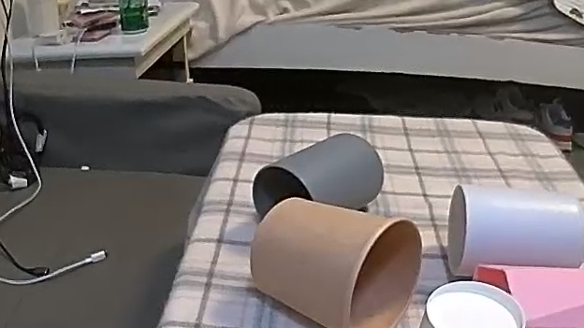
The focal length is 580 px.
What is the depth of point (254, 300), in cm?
41.6
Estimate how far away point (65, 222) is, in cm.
86.1
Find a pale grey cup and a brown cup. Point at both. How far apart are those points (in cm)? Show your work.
Pale grey cup: pixel (339, 172), depth ≈ 47.0 cm
Brown cup: pixel (344, 269), depth ≈ 33.3 cm
Gap across the image ≈ 6.8 cm
Depth gap = 47.0 − 33.3 = 13.7 cm
Total distance = √(gap across the image² + depth gap²) = √(6.8² + 13.7²) = 15.3 cm
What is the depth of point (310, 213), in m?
0.375
